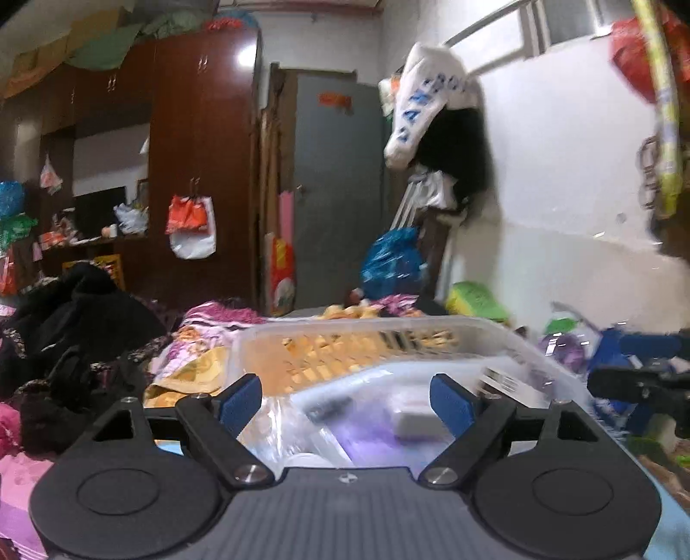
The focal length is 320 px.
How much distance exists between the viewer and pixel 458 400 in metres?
0.110

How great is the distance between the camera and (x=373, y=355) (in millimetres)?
322

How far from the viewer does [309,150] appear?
2236mm

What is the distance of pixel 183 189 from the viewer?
1.889 metres

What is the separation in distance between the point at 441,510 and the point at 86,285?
4.165 ft

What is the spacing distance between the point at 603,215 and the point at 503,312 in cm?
55.6

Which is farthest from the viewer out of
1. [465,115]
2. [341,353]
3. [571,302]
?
[465,115]

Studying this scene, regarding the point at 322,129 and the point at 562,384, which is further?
the point at 322,129

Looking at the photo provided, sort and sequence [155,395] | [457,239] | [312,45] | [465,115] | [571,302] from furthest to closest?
[312,45]
[457,239]
[465,115]
[571,302]
[155,395]

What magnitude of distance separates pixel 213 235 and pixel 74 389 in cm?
159.0

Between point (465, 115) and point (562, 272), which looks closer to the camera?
point (562, 272)

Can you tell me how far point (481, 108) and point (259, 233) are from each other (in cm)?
176.4

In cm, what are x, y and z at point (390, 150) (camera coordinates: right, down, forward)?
(17.4, -58.2, 108.1)

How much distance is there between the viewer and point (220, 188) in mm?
1955

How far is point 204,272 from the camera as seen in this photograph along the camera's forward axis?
6.939 feet

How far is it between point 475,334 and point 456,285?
0.982 meters

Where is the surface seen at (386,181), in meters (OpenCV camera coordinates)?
(0.343, -1.023, 2.461)

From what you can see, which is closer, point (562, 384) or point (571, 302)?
point (562, 384)

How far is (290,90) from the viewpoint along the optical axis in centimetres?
211.2

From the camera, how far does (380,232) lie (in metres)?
2.621

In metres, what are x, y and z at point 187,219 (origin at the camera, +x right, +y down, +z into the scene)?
(-1.047, -0.586, 1.909)

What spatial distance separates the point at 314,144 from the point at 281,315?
4.454ft

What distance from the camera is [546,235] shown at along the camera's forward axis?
897 millimetres
